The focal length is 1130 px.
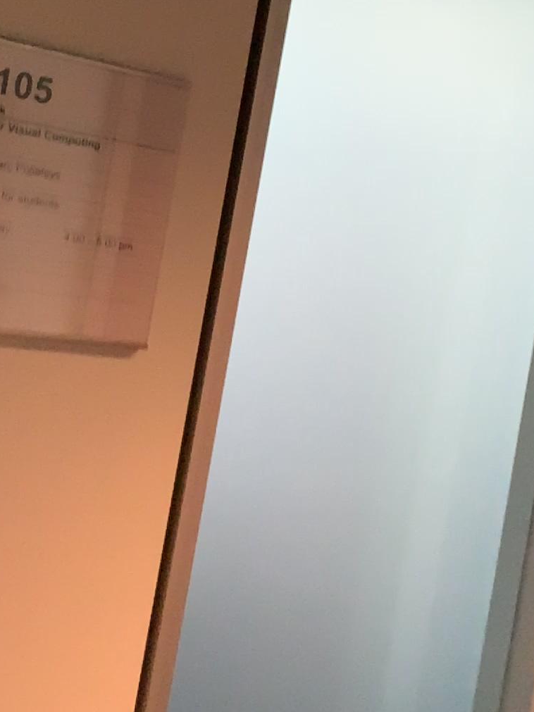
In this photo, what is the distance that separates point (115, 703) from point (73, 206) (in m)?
0.40

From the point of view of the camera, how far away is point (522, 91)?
1.20 m

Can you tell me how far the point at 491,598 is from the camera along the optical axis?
126 centimetres

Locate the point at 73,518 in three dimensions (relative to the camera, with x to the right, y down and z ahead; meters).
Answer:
(-0.15, 0.12, 0.90)

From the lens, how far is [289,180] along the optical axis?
246 centimetres

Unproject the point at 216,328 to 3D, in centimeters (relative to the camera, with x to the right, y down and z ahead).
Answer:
(-4, -2, 93)

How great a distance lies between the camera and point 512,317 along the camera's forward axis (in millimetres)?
1205

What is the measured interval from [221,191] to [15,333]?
20cm

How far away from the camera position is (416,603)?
1.22 meters

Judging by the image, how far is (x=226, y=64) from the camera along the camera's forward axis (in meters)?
0.89

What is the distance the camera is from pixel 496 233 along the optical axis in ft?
3.95

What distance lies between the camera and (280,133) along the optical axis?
94.7 inches

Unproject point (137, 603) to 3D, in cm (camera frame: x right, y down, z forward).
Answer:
(-11, 20, 95)

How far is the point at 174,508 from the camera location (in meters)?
0.92
